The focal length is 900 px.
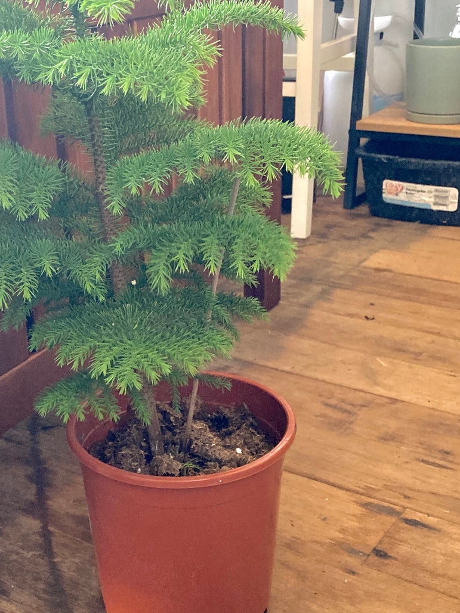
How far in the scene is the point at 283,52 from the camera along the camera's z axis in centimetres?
220

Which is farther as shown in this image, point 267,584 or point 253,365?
point 253,365

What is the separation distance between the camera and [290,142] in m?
0.81

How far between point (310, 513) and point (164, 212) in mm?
467

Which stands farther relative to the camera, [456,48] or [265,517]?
[456,48]

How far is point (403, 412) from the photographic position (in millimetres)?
1375

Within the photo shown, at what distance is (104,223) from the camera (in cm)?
86

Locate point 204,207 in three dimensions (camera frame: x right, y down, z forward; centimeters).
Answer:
(-2, -10, 87)

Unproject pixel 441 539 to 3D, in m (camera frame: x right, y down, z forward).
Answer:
(0.25, 0.27, 1.10)

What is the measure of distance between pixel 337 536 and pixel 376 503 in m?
0.09

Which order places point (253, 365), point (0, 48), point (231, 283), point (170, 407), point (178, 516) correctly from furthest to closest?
point (231, 283) > point (253, 365) > point (170, 407) > point (178, 516) > point (0, 48)

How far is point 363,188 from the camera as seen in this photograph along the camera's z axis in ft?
8.26

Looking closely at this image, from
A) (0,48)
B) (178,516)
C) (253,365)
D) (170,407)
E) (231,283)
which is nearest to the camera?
(0,48)

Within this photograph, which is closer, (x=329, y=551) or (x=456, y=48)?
(x=329, y=551)

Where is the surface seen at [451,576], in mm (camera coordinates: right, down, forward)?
(242, 297, 1037)

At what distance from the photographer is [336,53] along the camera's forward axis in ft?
6.99

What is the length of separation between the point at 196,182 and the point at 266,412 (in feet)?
0.85

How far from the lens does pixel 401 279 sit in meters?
1.88

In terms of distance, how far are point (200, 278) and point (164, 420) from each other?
174 mm

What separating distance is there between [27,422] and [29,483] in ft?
0.54

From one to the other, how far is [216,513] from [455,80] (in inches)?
62.5

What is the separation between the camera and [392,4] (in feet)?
8.43

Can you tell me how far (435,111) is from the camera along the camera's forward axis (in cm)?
218
